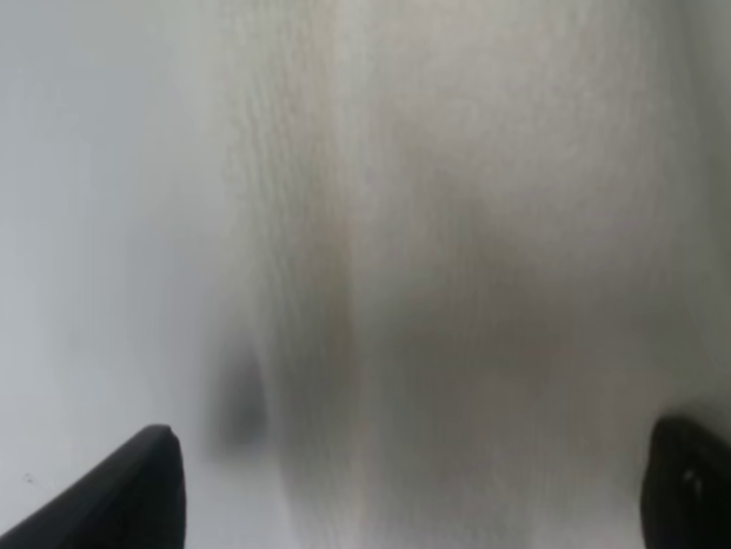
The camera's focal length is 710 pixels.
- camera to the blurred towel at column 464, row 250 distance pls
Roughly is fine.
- Approximately 12 centimetres.
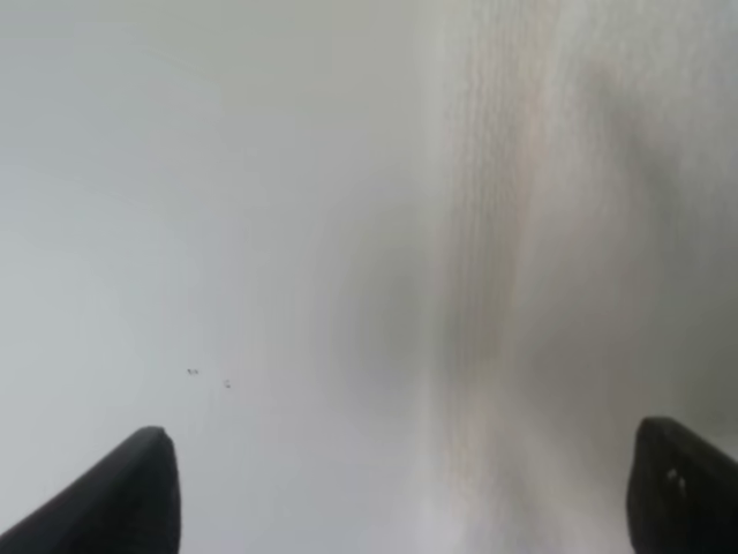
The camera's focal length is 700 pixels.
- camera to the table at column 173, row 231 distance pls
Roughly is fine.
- Approximately 17 centimetres.
